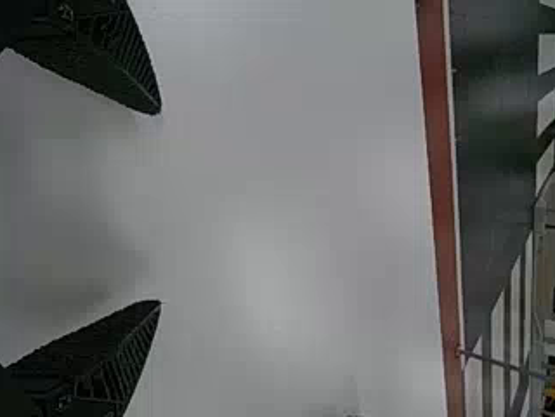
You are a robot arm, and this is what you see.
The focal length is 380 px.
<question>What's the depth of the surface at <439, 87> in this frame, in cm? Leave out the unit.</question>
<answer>251.9</answer>
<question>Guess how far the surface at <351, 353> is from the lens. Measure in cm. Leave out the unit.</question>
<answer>35.0</answer>
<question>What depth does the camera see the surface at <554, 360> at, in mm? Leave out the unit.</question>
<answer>6216</answer>
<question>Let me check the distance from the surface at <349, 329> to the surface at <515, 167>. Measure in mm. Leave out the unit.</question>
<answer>4900</answer>
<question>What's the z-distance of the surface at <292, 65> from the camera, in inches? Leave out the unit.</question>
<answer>10.5</answer>
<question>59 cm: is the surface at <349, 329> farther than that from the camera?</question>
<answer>No</answer>
